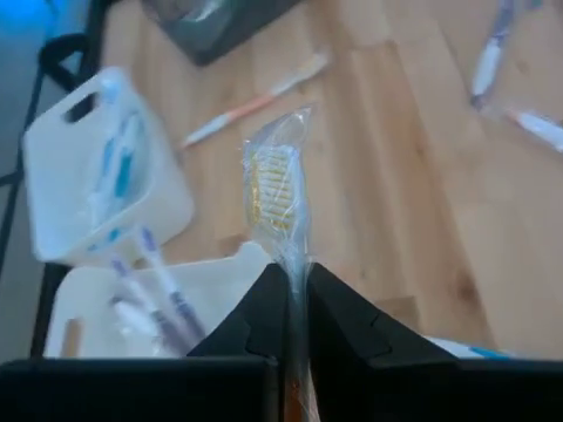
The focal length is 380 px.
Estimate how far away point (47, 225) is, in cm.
37.3
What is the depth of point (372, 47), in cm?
39.4
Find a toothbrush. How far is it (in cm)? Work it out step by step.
Pixel: (312, 68)
Edge pixels: (185, 147), (328, 57)
Apparent size = √((328 - 185)² + (147 - 57)²) = 169 px
Real size ≈ 18.6 cm
Depth = focal length × real size / apparent size = 380 × 18.6 / 169 = 41.8 cm
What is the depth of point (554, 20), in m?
0.330
